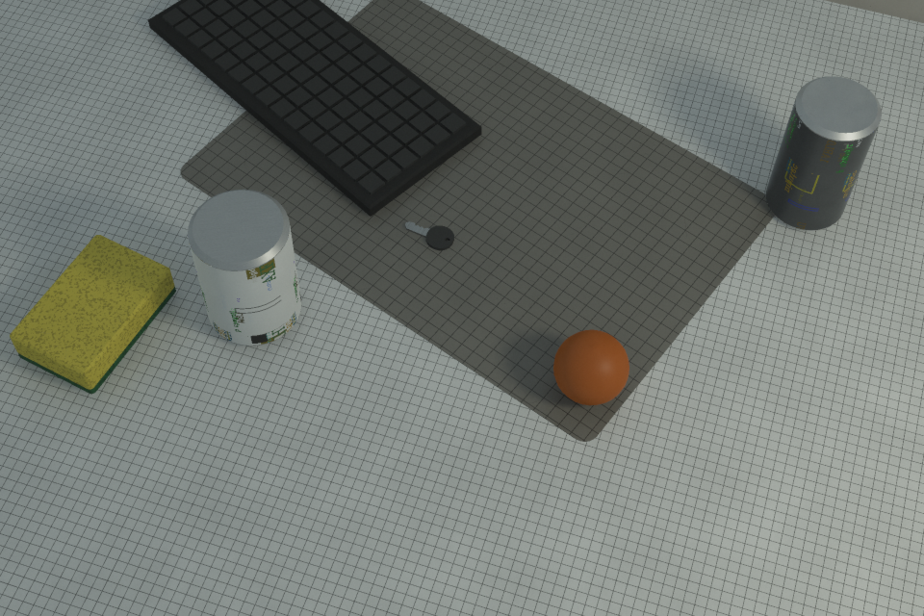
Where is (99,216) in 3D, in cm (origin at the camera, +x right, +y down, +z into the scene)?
(-30.1, -7.6, 112.3)

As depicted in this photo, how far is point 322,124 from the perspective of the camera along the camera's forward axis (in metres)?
1.158

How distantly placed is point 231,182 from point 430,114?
0.592ft

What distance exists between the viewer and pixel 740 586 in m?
0.951

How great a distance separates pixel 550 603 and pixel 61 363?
402 millimetres

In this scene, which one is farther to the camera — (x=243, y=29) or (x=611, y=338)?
(x=243, y=29)

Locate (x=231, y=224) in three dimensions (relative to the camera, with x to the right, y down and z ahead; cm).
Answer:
(-16.8, -6.1, 98.3)

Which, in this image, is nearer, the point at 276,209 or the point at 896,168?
the point at 276,209

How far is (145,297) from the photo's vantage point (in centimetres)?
104.2

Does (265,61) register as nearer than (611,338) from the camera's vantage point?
No

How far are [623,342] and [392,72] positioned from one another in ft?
1.077

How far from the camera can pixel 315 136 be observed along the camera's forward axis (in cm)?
115.1

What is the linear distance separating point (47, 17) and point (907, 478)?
2.793 feet

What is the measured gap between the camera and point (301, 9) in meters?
1.235

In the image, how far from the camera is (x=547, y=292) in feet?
3.564

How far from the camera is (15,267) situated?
1093 mm

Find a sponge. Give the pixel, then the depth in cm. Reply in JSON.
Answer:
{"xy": [93, 314], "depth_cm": 103.2}

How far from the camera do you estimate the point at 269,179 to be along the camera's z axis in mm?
1146
